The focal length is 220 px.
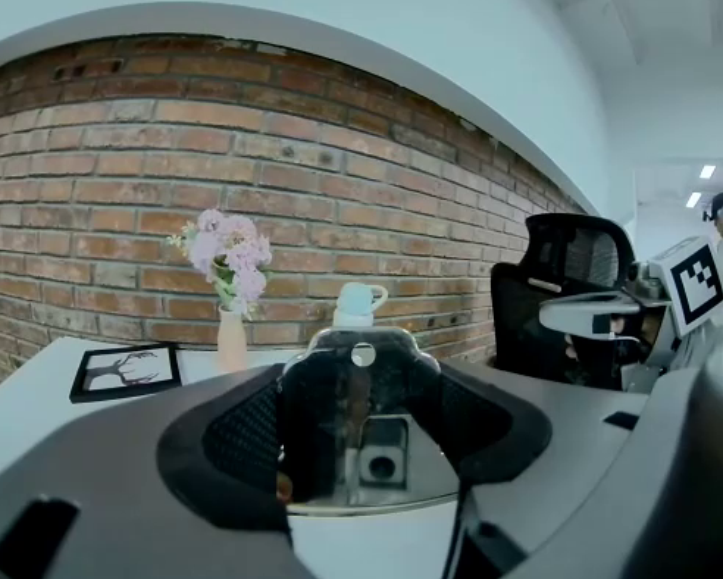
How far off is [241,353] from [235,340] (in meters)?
0.033

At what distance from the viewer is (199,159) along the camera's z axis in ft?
1.062

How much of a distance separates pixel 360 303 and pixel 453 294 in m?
0.397

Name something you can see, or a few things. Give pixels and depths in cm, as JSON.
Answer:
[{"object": "slim vase", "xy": [232, 338], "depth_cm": 38.0}]

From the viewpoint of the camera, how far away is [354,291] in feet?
1.440

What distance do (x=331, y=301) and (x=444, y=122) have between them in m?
0.602

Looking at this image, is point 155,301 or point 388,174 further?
point 388,174

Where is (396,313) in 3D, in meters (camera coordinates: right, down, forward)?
(0.096, 0.068, 0.618)

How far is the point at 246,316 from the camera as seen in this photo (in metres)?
0.454

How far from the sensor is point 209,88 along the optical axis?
280mm

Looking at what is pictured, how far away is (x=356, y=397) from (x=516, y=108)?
0.827 m

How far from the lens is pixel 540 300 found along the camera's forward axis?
17.92 inches

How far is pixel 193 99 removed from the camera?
27.4cm

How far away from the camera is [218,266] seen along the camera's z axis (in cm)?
25.8

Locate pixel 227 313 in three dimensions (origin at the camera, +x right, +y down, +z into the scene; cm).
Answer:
(-23.7, 4.8, 36.0)

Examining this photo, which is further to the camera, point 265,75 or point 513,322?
point 513,322

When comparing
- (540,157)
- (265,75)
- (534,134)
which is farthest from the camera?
(540,157)

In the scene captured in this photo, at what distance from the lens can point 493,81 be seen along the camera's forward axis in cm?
39.3
